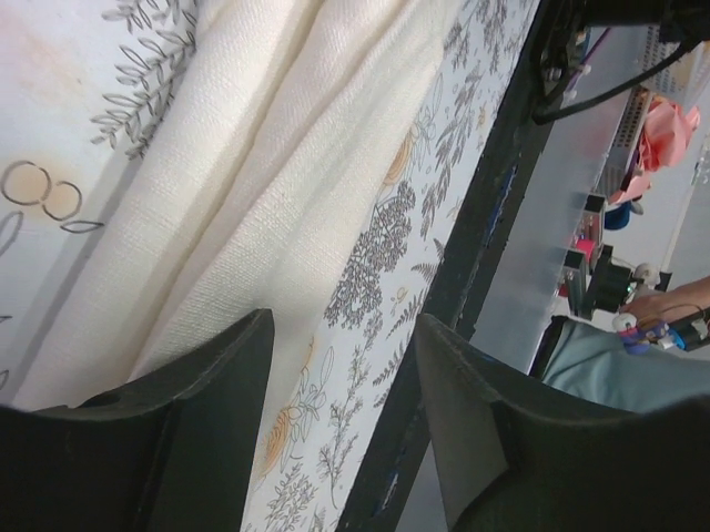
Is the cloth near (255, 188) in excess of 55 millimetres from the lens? Yes.
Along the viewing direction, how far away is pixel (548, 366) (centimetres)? 96.1
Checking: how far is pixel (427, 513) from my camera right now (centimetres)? 45.7
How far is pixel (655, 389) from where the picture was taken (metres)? 0.879
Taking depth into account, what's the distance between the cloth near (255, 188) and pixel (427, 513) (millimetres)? 450
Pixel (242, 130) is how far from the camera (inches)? 4.7
